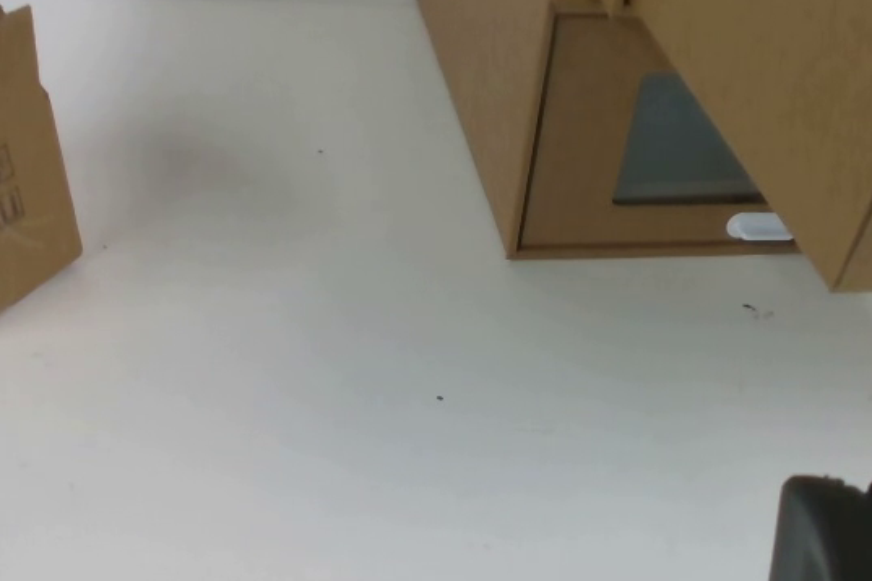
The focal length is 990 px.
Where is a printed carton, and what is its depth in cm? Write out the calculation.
Location: (8, 167)
Edges: (24, 7), (24, 297)
Size in pixels = 297 - 7 = 290 px
True size ≈ 13.4 cm
Depth = focal length · true size / size in pixels = 990 · 13.4 / 290 = 45.7 cm
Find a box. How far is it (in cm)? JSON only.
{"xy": [780, 72], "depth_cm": 31.7}
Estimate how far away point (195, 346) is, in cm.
45.3
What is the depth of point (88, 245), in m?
0.50
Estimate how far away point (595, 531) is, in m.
0.39
